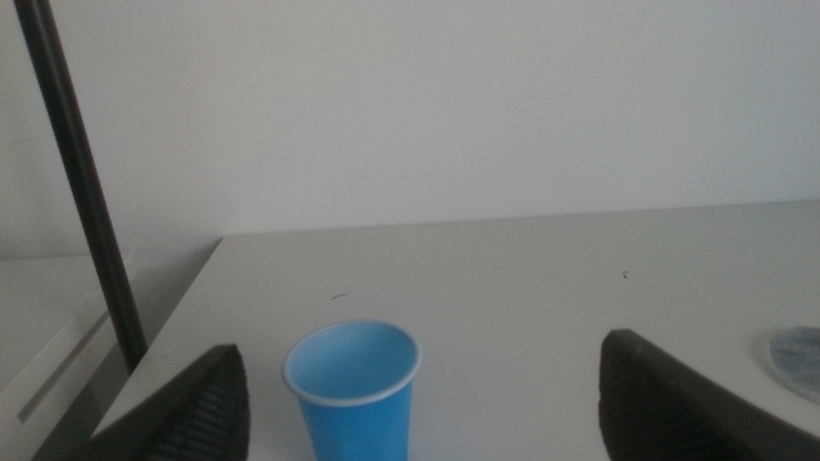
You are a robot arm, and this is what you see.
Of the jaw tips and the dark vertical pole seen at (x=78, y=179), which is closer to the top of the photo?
the dark vertical pole seen at (x=78, y=179)

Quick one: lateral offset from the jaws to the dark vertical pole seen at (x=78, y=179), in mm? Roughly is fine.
249 to the left

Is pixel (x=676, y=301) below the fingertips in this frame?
no

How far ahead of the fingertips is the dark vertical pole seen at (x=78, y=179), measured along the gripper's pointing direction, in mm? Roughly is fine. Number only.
319

